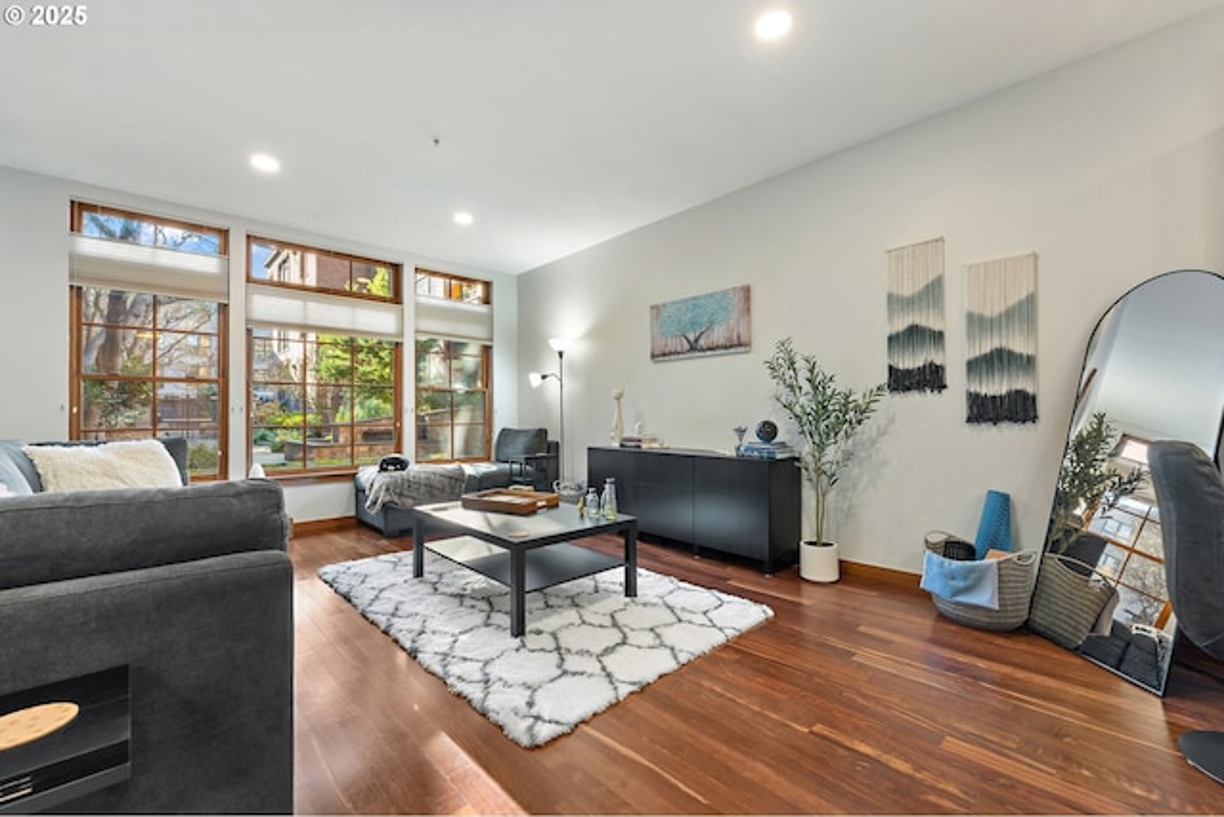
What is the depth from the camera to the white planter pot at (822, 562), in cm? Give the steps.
Edge pixels: (818, 542), (819, 583)
Physical span across the view ≈ 26.2 cm
Span in the image = √((819 − 818)² + (583 − 542)²) = 41 px
Focal length ≈ 520 px
Distance from the camera = focal length × physical span ÷ span in the image = 520 × 26.2 ÷ 41 = 332.3 cm
